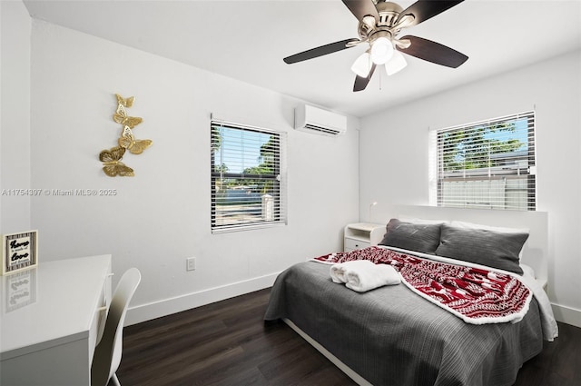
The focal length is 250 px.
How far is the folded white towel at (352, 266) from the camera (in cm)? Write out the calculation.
Endpoints: (329, 274), (372, 266)
Physical size: about 33.9 cm
Size in pixels = sqrt((372 - 329)^2 + (274 - 266)^2) = 44 px
Distance = focal length * physical size / size in pixels = 250 * 33.9 / 44 = 192.6 cm
